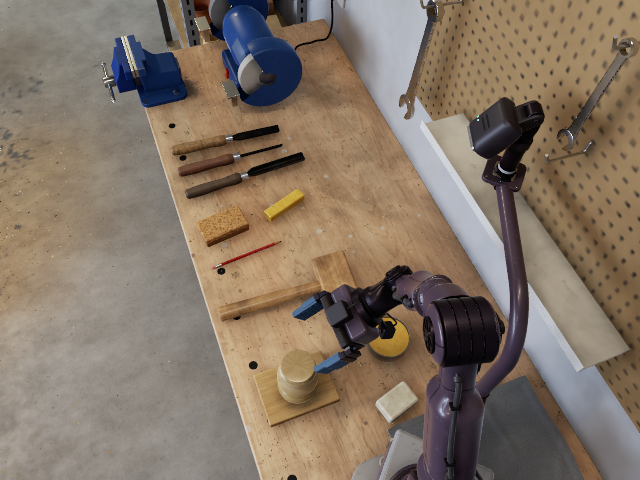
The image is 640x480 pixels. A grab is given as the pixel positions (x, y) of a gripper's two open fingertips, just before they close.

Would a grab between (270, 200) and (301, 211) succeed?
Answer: Yes

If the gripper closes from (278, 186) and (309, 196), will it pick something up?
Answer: No

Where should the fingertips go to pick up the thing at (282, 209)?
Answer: [[283, 194], [284, 220]]

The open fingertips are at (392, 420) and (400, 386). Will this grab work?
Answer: No

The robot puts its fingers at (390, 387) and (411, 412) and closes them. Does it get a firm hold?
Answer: Yes

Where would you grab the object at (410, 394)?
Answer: [[385, 389], [408, 417]]

